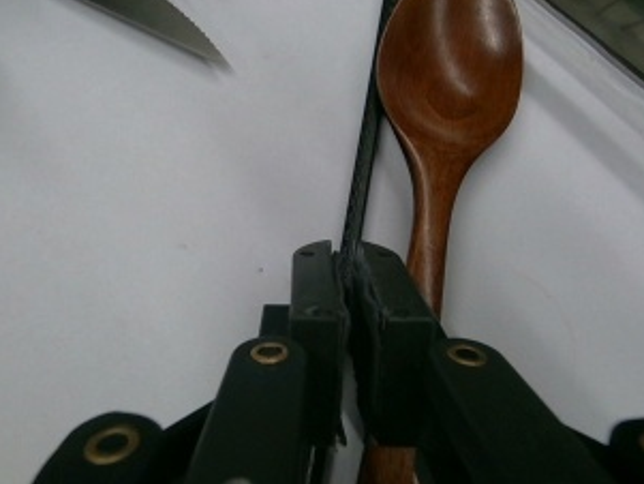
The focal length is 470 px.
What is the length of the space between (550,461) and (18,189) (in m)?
0.142

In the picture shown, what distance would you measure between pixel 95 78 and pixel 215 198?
0.200 feet

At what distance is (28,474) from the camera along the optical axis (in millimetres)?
101

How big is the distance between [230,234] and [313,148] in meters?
0.036

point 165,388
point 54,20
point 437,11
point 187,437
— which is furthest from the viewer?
point 54,20

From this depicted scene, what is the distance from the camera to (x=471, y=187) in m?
0.133

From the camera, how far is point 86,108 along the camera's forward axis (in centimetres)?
14.0

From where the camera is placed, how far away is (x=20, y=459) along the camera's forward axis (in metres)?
0.102

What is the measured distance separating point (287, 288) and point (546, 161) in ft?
0.272

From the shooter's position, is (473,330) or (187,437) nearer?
(187,437)

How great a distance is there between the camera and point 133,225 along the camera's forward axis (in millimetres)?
126

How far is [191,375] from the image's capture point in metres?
0.111

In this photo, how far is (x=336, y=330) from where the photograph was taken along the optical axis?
0.074 m

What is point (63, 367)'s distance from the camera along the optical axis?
11.0 cm

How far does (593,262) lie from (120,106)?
14.3 centimetres

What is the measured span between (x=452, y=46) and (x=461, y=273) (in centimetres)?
6.1

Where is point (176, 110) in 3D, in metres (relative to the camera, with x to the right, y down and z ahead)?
(-0.045, -0.041, 0.141)

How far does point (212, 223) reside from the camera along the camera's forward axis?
0.126 meters

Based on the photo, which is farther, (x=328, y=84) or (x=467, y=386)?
(x=328, y=84)

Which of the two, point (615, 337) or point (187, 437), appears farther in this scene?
point (615, 337)

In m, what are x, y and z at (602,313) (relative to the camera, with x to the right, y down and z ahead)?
(0.070, 0.018, 0.120)

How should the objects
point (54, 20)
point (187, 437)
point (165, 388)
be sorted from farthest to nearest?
1. point (54, 20)
2. point (165, 388)
3. point (187, 437)

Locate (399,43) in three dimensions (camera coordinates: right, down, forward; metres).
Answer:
(0.022, -0.056, 0.133)
